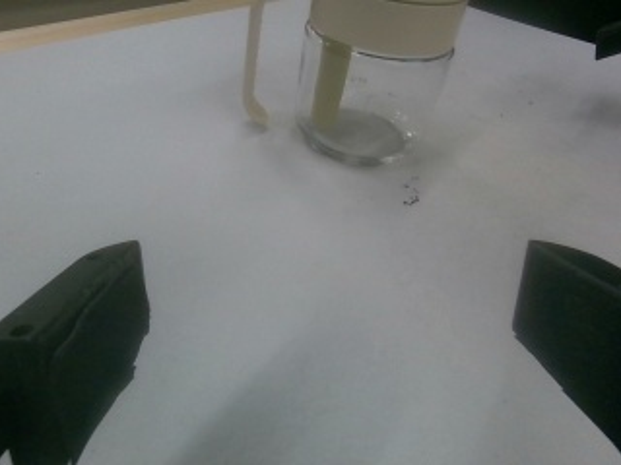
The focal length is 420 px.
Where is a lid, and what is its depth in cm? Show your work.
Position in the image: (396, 28)
Edge pixels: (315, 29), (457, 29)
Span in pixels = 457 − 315 = 142 px
Physical span ≈ 7.0 cm
Depth = focal length × physical span / span in pixels = 420 × 7.0 / 142 = 20.7 cm
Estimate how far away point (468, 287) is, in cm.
19.3
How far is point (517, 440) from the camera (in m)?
0.14
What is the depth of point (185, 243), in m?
0.20
